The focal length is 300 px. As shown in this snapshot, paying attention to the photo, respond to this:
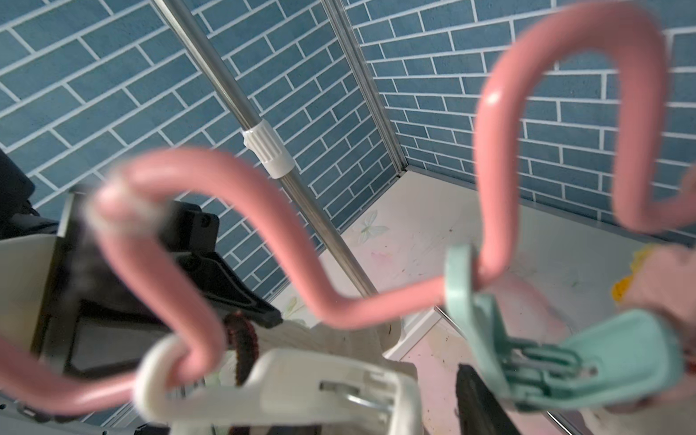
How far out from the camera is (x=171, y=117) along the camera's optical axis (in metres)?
0.621

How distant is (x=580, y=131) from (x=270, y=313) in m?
0.513

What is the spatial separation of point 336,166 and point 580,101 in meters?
0.573

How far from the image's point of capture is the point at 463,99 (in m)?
0.575

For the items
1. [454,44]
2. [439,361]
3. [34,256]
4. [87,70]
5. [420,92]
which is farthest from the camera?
[420,92]

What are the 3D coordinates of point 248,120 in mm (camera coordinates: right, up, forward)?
(-89, 83, 284)

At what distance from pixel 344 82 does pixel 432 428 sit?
0.715 metres

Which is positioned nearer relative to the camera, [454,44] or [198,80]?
[454,44]

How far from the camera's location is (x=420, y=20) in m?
0.537

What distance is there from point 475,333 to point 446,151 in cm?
70.5

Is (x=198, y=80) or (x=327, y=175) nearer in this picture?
(x=198, y=80)

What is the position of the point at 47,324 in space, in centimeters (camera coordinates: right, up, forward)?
(-13.0, -4.3, 14.9)

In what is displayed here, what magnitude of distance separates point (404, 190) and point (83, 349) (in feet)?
2.405

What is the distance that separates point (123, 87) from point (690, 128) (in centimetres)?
86.2

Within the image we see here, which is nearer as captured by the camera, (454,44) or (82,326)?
(82,326)

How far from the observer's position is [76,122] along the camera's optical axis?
0.558 m

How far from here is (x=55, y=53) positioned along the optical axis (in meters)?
0.523

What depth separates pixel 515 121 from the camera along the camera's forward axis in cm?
5.7

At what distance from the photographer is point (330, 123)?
0.792 meters

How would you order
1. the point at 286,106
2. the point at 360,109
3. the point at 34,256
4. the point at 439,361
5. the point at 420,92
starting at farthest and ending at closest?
the point at 360,109
the point at 286,106
the point at 420,92
the point at 439,361
the point at 34,256

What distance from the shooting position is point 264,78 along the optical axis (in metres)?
0.681

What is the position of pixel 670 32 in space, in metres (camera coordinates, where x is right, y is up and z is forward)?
(0.351, 0.189, 0.280)

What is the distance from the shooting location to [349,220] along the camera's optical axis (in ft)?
2.966
